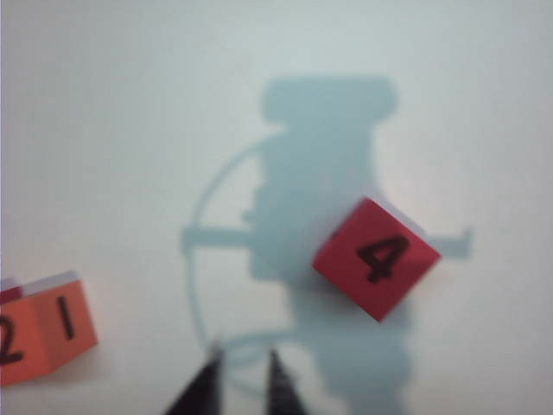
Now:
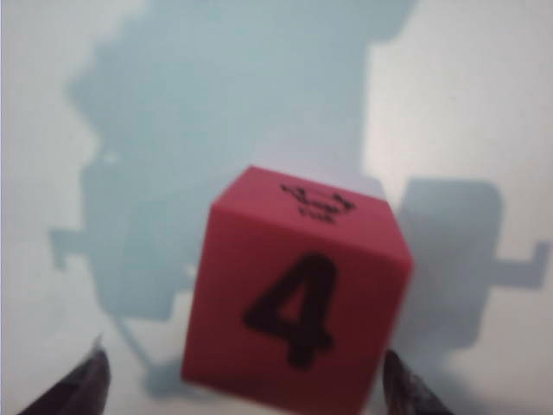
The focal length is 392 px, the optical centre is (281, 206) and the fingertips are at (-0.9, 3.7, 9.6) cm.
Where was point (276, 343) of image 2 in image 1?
[366, 267]
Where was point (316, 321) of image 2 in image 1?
[389, 264]
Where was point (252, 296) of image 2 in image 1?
[366, 242]
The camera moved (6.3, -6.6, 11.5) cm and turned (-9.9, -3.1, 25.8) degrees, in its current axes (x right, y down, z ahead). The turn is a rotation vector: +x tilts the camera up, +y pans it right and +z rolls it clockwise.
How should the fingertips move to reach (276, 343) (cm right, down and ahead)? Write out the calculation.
Same point in image 1: (366, 267)
Lens distortion: small
Corrected for the turn = (366, 267) rotated by (9.9, 3.1, -25.8) degrees = (391, 153)
Disparity in y = 153 - 343 = -190 px
Pixels from centre = 153 - 206 = -53 px
Depth = (focal length × move down - pixels from centre × move ahead) / disparity = (392 × (-6.6) - (-53) × 11.5) / (-190) = (-2587.2 - (-609.5)) / (-190) = -1977.7 / (-190) = 10.4 cm
Right of the camera = (x - centre x) × depth / focal length = (276 - 281) × 10.4 / 392 = -0.1 cm
Down from the camera = (y - centre y) × depth / focal length = (343 - 206) × 10.4 / 392 = 3.6 cm
Offset = (right, down, depth) - fingertips = (-0.1, 3.6, 10.4) - (-0.9, 3.7, 9.6) = (0.8, -0.1, 0.8) cm
Is that point where the fingertips would close? maybe
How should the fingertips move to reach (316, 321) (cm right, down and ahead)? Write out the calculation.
Same point in image 1: (389, 264)
Lens distortion: small
Corrected for the turn = (389, 264) rotated by (9.9, 3.1, -25.8) degrees = (411, 140)
Disparity in y = 140 - 321 = -181 px
Pixels from centre = 140 - 206 = -66 px
Depth = (focal length × move down - pixels from centre × move ahead) / disparity = (392 × (-6.6) - (-66) × 11.5) / (-181) = (-2587.2 - (-759)) / (-181) = -1828.2 / (-181) = 10.1 cm
Right of the camera = (x - centre x) × depth / focal length = (316 - 281) × 10.1 / 392 = 0.9 cm
Down from the camera = (y - centre y) × depth / focal length = (321 - 206) × 10.1 / 392 = 3.0 cm
Offset = (right, down, depth) - fingertips = (0.9, 3.0, 10.1) - (-0.9, 3.7, 9.6) = (1.8, -0.7, 0.5) cm
Is that point where the fingertips would close? maybe
